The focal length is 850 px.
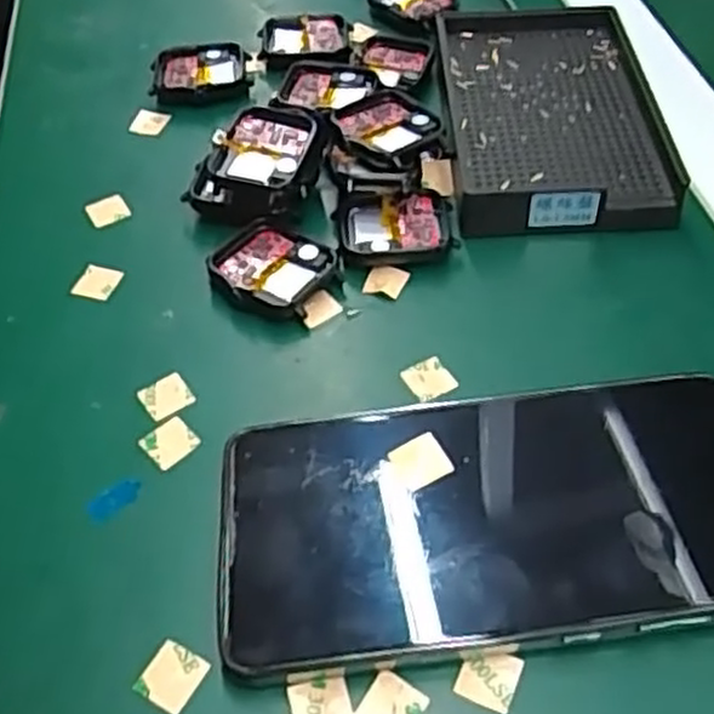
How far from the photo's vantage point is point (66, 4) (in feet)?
1.57

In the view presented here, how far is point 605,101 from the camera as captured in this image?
0.37 meters

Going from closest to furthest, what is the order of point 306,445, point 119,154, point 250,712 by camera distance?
point 250,712, point 306,445, point 119,154

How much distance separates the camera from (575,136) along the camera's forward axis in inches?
14.32

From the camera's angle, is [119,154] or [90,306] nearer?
[90,306]

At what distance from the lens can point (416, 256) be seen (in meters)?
0.33

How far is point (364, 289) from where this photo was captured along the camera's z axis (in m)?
0.33

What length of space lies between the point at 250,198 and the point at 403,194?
2.43 inches

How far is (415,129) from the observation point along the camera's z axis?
0.35 meters

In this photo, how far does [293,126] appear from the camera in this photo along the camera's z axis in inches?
13.74

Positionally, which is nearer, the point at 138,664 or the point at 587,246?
the point at 138,664

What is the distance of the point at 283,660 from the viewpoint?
233 mm

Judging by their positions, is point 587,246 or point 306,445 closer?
point 306,445

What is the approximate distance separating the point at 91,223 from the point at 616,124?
0.23m

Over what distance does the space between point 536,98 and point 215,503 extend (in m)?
0.23

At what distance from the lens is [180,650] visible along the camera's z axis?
24.7 centimetres

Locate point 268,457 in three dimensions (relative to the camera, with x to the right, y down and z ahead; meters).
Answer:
(-0.027, 0.031, 0.272)

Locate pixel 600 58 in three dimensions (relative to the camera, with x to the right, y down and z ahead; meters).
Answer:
(0.116, -0.142, 0.393)

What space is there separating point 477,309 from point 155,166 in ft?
0.54

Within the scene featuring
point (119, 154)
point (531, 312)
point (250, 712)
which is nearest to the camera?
point (250, 712)

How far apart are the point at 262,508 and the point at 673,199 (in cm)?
20.2

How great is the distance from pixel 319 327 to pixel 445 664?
5.13 inches

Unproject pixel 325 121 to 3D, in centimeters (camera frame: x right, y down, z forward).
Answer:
(-1.3, -9.9, 35.3)
